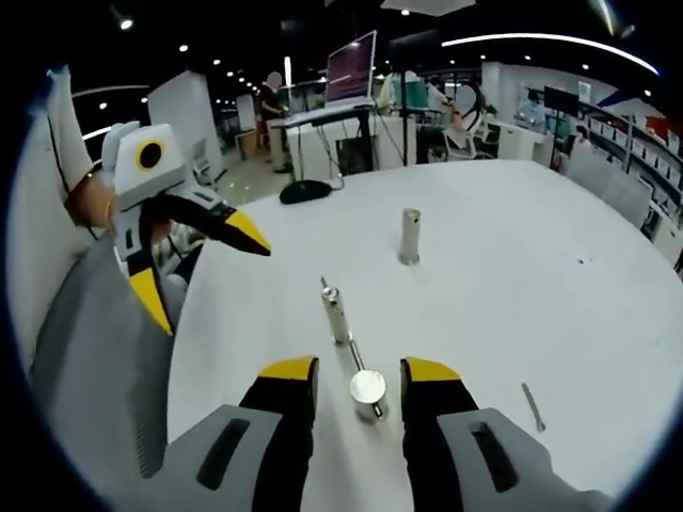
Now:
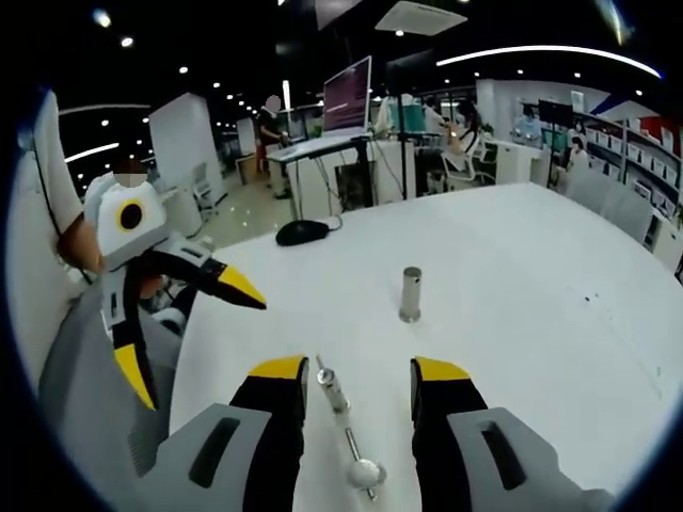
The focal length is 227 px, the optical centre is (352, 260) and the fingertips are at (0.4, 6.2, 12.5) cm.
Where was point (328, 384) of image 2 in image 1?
[331, 300]
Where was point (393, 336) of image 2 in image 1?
[393, 279]
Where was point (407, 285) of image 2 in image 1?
[406, 228]
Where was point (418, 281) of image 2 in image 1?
[417, 221]
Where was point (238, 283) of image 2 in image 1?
[245, 226]
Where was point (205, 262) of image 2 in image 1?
[215, 206]
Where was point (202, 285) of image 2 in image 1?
[209, 230]
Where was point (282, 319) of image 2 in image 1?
[285, 265]
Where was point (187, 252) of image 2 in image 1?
[198, 196]
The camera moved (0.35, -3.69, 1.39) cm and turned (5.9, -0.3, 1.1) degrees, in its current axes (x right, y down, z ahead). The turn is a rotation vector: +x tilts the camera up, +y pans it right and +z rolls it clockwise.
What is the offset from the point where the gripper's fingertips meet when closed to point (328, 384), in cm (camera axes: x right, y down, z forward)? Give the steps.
In image 1: (331, 300)
Lens distortion: too large to triangulate
Depth ≈ 13.6 cm
Right of the camera ≈ -1.7 cm
Down from the camera ≈ 8.3 cm
Offset = (right, down, depth) - fingertips = (-1.7, 8.3, 13.6) - (0.4, 6.2, 12.5) = (-2.1, 2.1, 1.1) cm
Would the fingertips close on that exact spot? no
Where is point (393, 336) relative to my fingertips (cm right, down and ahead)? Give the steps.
In image 1: (393, 279)
Lens distortion: too large to triangulate
Depth ≈ 23.6 cm
Right of the camera ≈ 4.4 cm
Down from the camera ≈ 8.3 cm
Offset = (right, down, depth) - fingertips = (4.4, 8.3, 23.6) - (0.4, 6.2, 12.5) = (4.0, 2.1, 11.1) cm
Would the fingertips close on that exact spot? no
